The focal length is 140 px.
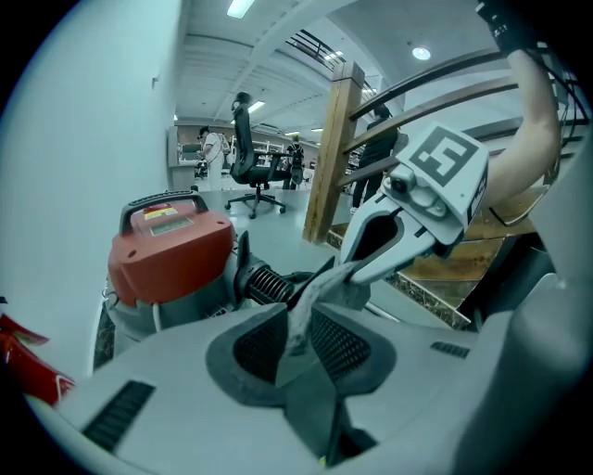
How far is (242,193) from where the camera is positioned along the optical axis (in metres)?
2.159

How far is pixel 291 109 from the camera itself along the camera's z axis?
3583 millimetres

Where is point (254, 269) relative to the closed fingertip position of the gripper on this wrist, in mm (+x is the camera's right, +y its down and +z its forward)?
(-65, -8, 74)

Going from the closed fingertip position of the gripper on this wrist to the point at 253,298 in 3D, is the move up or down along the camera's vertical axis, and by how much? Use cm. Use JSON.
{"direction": "down", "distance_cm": 3.0}

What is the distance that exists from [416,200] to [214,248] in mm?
236

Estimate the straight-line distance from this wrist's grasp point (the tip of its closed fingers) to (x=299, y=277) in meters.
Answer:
0.603

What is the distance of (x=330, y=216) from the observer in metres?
1.002

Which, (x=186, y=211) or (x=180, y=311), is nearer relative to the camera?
(x=180, y=311)

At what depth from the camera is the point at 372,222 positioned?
15.7cm

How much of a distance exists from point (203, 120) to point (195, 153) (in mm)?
1792

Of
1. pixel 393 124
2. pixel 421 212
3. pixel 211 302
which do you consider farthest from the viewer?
pixel 393 124

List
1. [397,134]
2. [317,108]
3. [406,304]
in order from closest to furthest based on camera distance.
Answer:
1. [406,304]
2. [397,134]
3. [317,108]

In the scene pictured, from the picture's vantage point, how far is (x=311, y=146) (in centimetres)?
481.9

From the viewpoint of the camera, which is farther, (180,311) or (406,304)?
(406,304)

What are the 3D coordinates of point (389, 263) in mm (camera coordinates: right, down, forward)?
(93, 28, 123)

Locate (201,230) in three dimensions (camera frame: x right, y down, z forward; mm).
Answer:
(-123, -7, 162)

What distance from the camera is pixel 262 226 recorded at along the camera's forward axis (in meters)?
1.203

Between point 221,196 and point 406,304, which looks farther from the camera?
point 221,196

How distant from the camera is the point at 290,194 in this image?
8.631 feet

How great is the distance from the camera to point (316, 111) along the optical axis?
3562mm

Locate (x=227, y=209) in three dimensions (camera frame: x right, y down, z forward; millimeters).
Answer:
(-763, -301, 1451)

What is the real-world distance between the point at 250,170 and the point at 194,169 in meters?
1.441

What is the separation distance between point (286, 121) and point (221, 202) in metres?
4.736

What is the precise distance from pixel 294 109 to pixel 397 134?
3803 mm

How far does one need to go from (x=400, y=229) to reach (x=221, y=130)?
6934mm

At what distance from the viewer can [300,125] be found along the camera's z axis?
4507mm

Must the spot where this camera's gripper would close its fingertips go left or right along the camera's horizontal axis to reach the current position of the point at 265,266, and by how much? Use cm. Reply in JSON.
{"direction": "left", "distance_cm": 5.3}
